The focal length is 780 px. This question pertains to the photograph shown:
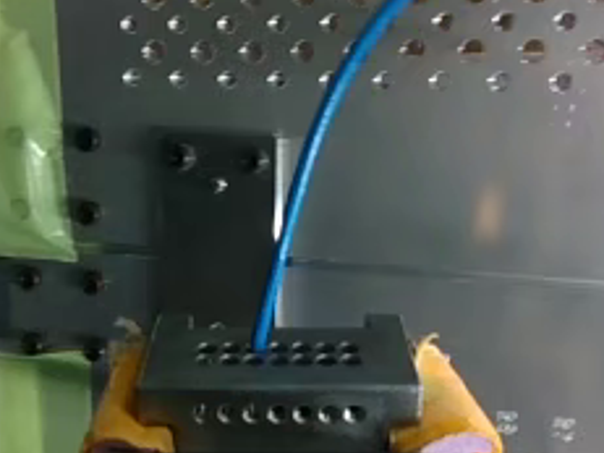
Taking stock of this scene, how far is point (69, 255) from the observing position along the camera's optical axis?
33.1 centimetres

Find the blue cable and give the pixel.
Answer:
(302, 179)

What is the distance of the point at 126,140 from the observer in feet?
1.038

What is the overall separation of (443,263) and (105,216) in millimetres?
138

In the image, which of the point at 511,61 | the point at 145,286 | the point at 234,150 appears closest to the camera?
the point at 511,61

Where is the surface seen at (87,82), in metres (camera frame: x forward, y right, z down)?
(0.318, -0.087, -0.058)

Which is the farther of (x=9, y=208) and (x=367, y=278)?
(x=9, y=208)

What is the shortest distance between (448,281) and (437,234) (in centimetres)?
1.8

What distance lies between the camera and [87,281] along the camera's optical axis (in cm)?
32.9

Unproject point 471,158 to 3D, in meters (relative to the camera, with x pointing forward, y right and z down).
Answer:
(0.288, 0.061, -0.024)

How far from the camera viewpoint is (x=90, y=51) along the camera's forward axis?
316mm

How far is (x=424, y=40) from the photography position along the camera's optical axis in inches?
11.24

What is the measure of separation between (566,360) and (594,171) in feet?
0.225

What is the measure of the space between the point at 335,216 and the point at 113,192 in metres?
0.093

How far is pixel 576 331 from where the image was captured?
28.8 cm

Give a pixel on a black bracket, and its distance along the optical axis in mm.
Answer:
[213,208], 309 mm

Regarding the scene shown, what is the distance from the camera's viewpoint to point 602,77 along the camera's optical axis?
0.899 feet

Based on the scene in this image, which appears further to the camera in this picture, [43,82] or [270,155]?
[43,82]

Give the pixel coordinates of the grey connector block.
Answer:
(278, 375)

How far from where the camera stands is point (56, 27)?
31.7cm
